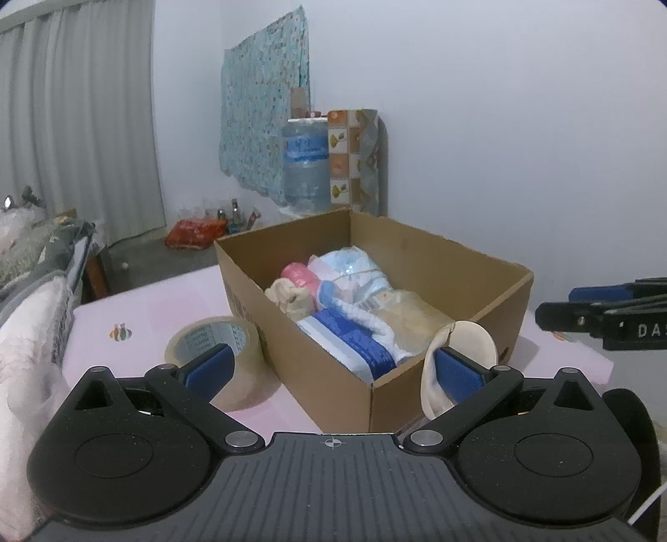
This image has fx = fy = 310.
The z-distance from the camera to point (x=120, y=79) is 1.82 m.
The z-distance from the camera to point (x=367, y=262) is 0.45 m.
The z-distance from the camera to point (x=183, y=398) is 0.07 m.
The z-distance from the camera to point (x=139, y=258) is 1.94 m.
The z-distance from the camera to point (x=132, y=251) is 2.07 m.
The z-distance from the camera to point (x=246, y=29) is 1.67 m.
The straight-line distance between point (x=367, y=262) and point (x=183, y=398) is 0.39 m.
